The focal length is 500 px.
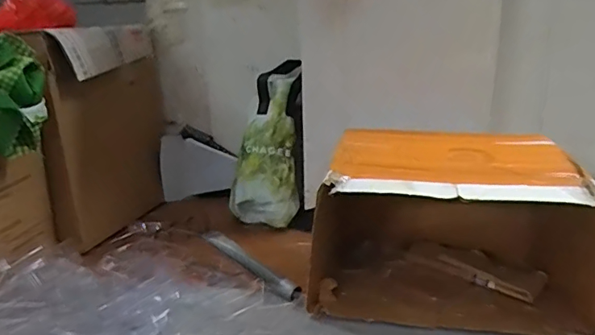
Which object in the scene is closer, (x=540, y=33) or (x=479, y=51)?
(x=479, y=51)

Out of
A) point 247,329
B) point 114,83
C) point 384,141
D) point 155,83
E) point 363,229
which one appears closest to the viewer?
point 247,329

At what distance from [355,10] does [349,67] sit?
0.339 ft

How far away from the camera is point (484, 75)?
0.87m

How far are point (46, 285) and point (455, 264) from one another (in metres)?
0.60

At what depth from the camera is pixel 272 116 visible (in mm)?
967

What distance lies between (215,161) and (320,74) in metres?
0.36

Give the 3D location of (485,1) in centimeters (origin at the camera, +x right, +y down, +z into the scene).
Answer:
(31.4, -27.8, 83.0)

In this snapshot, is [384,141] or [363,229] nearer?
[384,141]

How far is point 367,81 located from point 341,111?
0.245 ft

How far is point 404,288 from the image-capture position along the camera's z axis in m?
0.71

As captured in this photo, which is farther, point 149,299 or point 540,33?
point 540,33

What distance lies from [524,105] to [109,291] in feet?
2.71

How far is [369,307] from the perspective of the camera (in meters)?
0.69

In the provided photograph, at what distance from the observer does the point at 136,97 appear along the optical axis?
3.446ft

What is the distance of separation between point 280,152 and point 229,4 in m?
0.39

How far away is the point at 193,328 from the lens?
2.134ft

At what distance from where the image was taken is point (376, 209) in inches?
33.08

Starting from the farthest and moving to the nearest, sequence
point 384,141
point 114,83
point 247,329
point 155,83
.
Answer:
1. point 155,83
2. point 114,83
3. point 384,141
4. point 247,329

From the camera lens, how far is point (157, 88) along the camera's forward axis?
43.85 inches

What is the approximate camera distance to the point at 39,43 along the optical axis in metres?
0.83

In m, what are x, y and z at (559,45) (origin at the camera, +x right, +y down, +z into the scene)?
(0.503, -0.234, 0.954)

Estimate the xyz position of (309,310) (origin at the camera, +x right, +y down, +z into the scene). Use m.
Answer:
(0.016, 0.198, 0.688)
